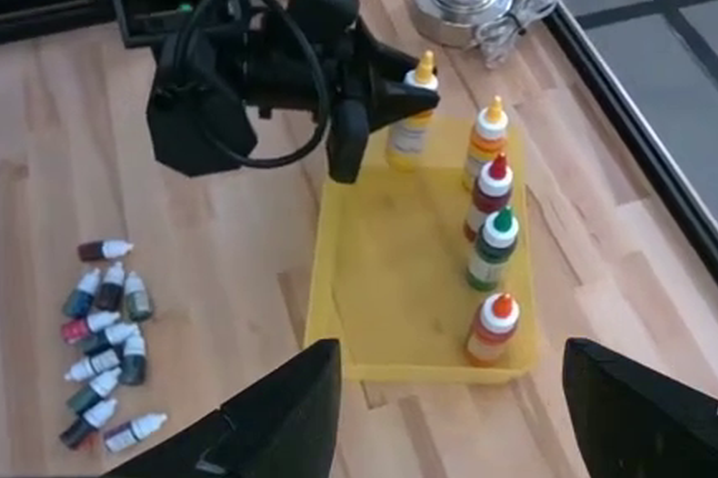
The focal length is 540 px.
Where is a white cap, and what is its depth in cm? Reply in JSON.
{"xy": [101, 412], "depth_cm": 44.4}
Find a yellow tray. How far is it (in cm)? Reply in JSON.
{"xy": [394, 301], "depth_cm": 50.9}
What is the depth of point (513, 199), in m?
0.553
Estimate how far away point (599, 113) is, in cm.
61.9
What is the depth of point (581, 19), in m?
1.933
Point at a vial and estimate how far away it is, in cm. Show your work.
Position in the image: (81, 296)
Opposite edges: (70, 317), (100, 271)
Size in pixels = √((100 - 70)² + (317 - 271)²) = 55 px
Physical size ≈ 4.8 cm
Depth = focal length × physical size / size in pixels = 540 × 4.8 / 55 = 47.1 cm
